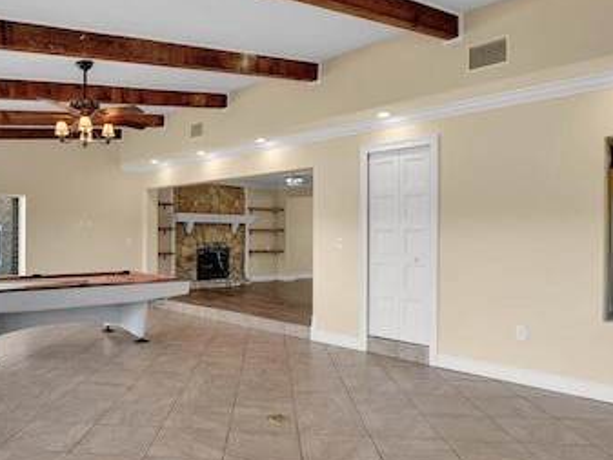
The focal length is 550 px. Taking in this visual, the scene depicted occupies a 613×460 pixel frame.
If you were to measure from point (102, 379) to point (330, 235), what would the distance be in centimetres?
307

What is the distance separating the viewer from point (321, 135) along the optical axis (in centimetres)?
659

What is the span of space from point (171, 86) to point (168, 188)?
12.1 ft

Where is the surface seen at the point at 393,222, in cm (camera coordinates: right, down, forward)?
(86, -7, 598)

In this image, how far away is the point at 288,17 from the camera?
176 inches

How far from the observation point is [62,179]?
8391 mm

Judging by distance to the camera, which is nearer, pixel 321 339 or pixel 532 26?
pixel 532 26

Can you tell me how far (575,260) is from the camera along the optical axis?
4782mm

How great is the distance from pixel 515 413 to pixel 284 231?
8870 mm

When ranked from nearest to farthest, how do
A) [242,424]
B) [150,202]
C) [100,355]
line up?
1. [242,424]
2. [100,355]
3. [150,202]

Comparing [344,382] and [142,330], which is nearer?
[344,382]

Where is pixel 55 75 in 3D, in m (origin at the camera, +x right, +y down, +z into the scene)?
(-2.57, -1.59, 5.33)

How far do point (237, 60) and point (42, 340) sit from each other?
3.88m

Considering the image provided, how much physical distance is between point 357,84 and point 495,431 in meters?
3.24

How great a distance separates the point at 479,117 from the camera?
532 centimetres

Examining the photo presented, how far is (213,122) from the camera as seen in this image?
7226 mm

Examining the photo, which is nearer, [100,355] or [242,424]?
[242,424]

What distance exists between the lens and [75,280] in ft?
19.0

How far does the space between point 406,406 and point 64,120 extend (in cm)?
402

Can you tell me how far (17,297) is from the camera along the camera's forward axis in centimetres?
473

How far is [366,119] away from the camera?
5.92 metres

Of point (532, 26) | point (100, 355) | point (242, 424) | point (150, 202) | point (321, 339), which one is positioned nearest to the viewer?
point (242, 424)

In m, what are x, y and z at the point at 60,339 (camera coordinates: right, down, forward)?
(-2.93, 1.30, 6.19)
